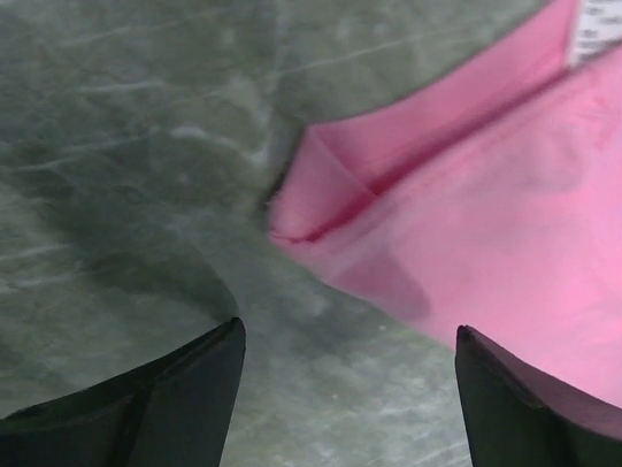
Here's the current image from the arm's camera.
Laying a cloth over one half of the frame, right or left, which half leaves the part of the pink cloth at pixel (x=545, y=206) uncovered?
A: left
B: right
A
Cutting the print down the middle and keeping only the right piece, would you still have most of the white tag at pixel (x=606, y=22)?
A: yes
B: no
A
